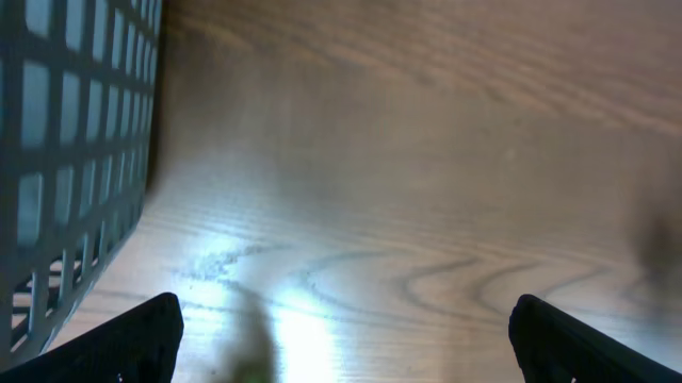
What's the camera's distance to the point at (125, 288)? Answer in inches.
~12.9 inches.

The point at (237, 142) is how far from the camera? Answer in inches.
~12.8 inches.

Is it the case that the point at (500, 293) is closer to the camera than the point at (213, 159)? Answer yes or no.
No.

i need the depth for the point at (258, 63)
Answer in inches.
~12.5 inches.

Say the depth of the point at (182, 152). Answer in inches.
~12.5 inches.

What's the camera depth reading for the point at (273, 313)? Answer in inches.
~14.3 inches.

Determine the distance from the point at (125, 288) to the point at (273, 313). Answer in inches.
~5.7 inches.

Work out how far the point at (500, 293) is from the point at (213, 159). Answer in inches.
~14.2 inches.

